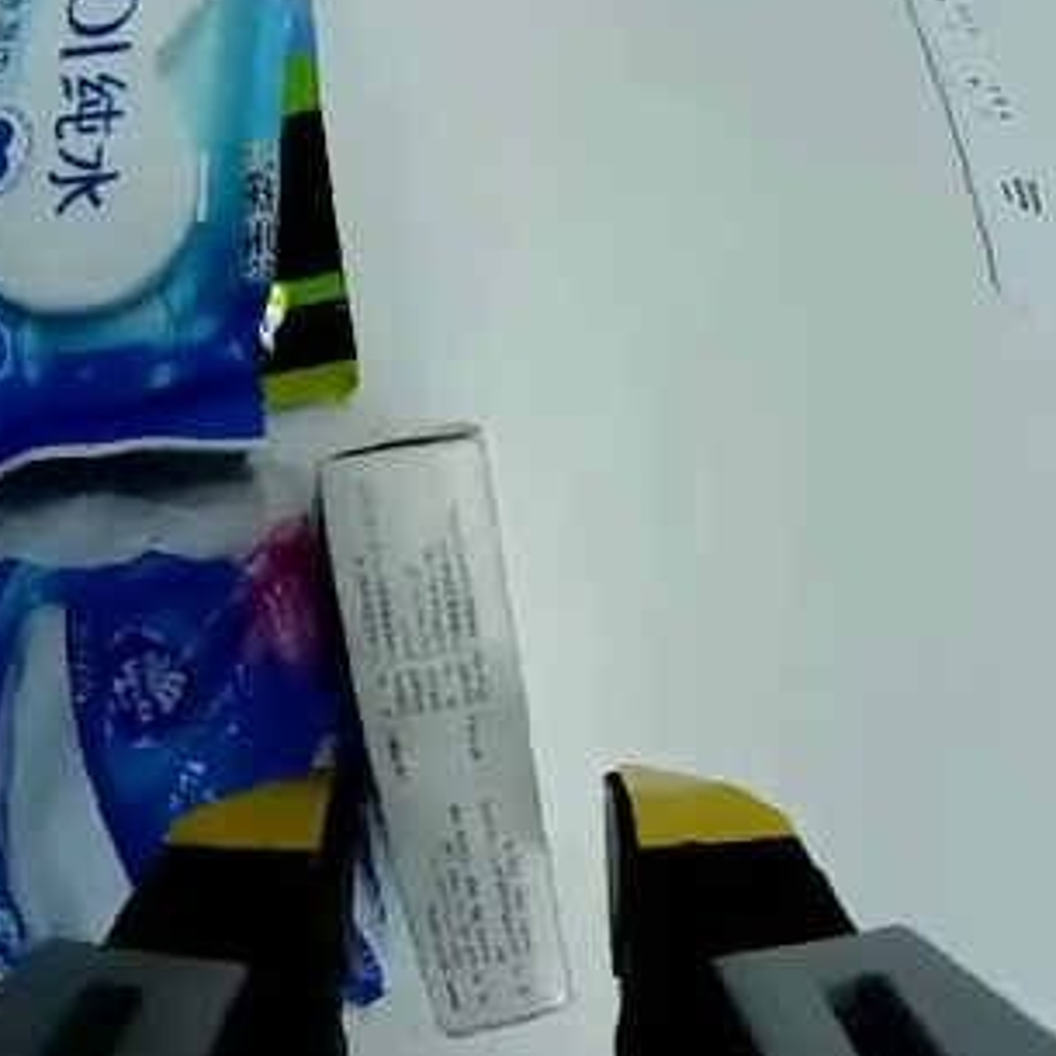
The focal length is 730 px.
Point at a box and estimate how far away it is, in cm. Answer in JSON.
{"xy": [410, 514], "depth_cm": 11.5}
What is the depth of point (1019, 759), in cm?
20.6
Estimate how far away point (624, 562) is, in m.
0.184
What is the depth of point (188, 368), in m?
0.130
